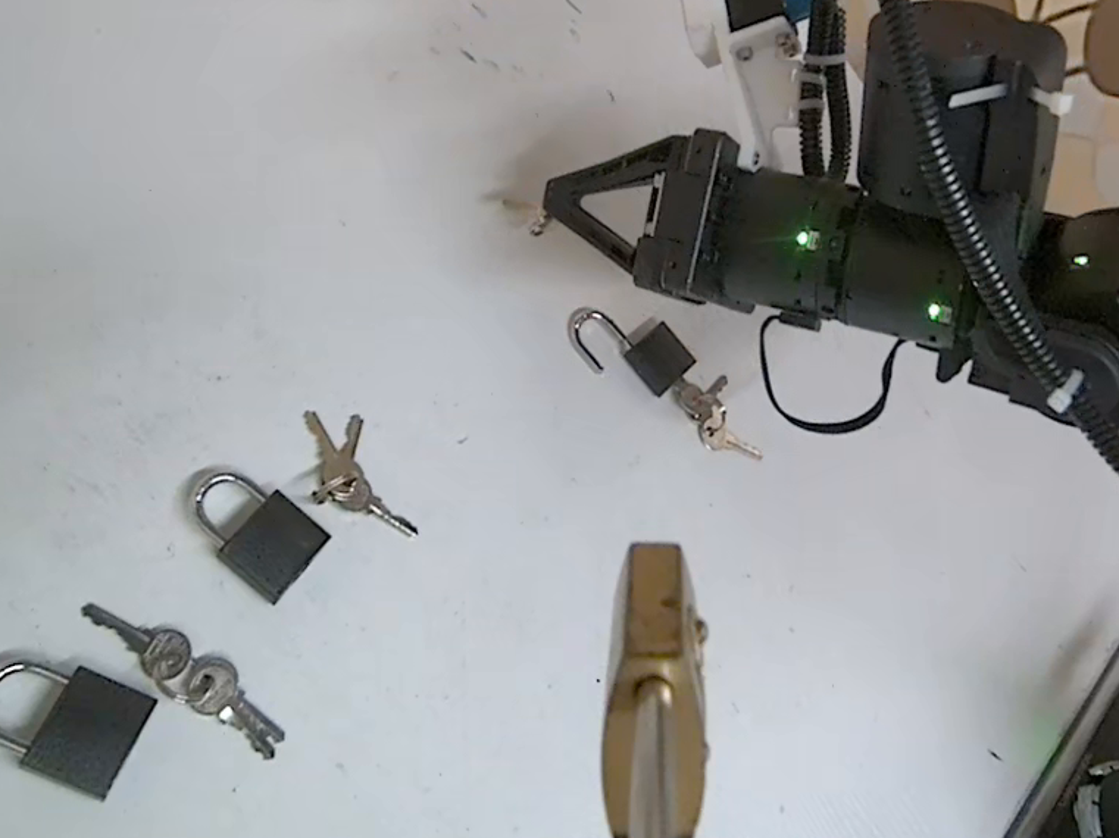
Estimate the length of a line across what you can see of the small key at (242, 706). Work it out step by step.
Actual size ≈ 4.0 cm
Endpoints: (188, 670), (285, 734)
Size in pixels = sqrt((285 - 188)^2 + (734 - 670)^2) = 116 px
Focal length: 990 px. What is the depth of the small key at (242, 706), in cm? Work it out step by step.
Distance = focal length * actual size / size in pixels = 990 * 4.0 / 116 = 34.1 cm
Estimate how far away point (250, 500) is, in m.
0.390
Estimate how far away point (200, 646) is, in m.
0.358
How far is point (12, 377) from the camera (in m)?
0.367
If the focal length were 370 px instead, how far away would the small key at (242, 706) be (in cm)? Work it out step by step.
Distance = focal length * actual size / size in pixels = 370 * 4.0 / 116 = 12.8 cm
